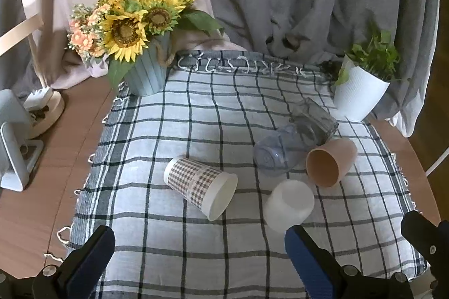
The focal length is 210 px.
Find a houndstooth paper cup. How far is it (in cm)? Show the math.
Location: (208, 188)
Opposite edges: (185, 199), (212, 167)
Apparent size = sqrt((212 - 185)^2 + (199 - 167)^2) = 42 px
Actual size: about 5.7 cm
Depth = focal length * actual size / apparent size = 210 * 5.7 / 42 = 28.5 cm
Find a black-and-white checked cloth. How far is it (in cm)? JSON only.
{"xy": [178, 269], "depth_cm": 26.4}
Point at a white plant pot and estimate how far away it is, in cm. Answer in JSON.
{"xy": [357, 96], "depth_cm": 38.4}
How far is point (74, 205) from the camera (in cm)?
32.2
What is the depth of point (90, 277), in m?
0.075
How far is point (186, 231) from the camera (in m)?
0.296
